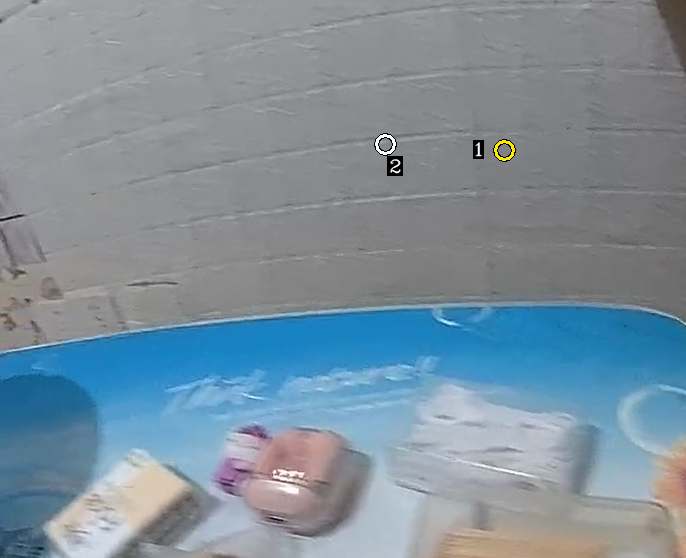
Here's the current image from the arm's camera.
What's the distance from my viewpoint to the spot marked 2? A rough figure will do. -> Approx. 75 cm.
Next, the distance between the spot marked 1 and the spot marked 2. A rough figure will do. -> Approx. 14 cm.
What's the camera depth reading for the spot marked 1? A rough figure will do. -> Approx. 71 cm.
